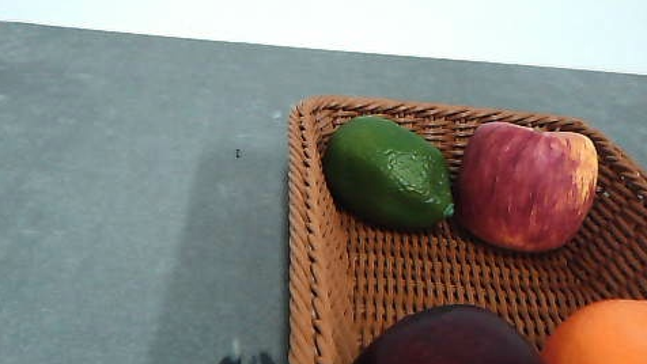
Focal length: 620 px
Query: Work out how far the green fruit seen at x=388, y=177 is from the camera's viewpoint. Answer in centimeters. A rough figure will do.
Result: I'd say 35 centimeters.
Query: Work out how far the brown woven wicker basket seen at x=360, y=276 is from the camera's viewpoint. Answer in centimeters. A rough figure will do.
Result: I'd say 33 centimeters.
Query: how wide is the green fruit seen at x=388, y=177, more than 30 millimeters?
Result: yes
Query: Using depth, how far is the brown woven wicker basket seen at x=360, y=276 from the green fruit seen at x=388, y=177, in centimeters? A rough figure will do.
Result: Best guess: 6 centimeters.
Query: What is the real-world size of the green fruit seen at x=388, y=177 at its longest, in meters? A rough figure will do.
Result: Somewhere around 0.08 meters.
